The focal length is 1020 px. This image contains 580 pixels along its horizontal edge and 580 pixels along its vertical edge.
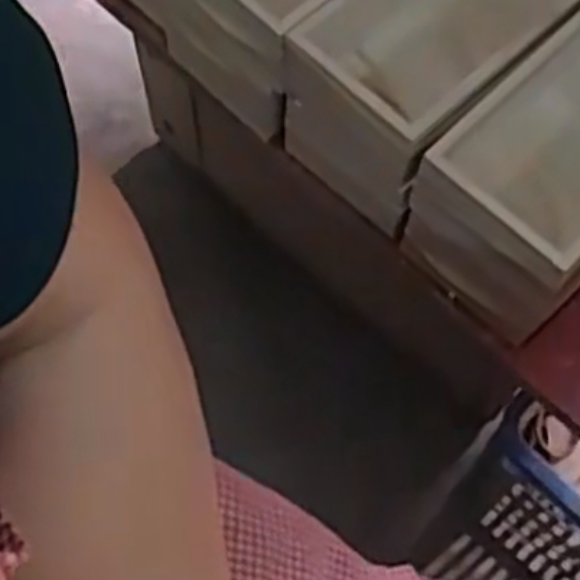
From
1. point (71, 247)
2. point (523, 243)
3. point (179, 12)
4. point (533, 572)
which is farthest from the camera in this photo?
point (533, 572)

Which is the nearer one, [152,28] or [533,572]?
[152,28]

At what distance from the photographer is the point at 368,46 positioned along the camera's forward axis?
66.8 centimetres

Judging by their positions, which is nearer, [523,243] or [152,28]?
[523,243]

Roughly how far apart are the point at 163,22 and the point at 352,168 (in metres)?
0.18

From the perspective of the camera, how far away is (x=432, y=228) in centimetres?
61.7

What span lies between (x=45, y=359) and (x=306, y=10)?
39.0 cm

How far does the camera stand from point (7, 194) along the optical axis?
26.1 centimetres

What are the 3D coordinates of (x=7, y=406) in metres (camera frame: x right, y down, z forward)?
(-0.077, 0.032, 0.285)

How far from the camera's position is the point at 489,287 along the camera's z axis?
612 millimetres

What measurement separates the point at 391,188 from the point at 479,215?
0.281 feet

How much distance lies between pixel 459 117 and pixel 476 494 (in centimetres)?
52.7

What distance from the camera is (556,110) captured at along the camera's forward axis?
643 millimetres

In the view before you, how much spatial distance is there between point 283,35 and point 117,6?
22.0 centimetres

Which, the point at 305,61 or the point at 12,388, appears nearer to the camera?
the point at 12,388

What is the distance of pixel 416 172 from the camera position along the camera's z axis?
597 millimetres

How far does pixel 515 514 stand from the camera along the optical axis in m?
1.02

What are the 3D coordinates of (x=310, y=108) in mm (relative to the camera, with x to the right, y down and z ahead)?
(13, -112, 633)

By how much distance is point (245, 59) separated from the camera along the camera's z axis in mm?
635

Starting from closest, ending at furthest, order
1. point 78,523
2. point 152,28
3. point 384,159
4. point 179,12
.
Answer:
point 78,523
point 384,159
point 179,12
point 152,28

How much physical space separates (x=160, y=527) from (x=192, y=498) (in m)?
0.01

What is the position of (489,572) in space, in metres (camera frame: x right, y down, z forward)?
(0.201, 0.283, 1.027)

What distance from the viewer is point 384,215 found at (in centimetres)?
66.6
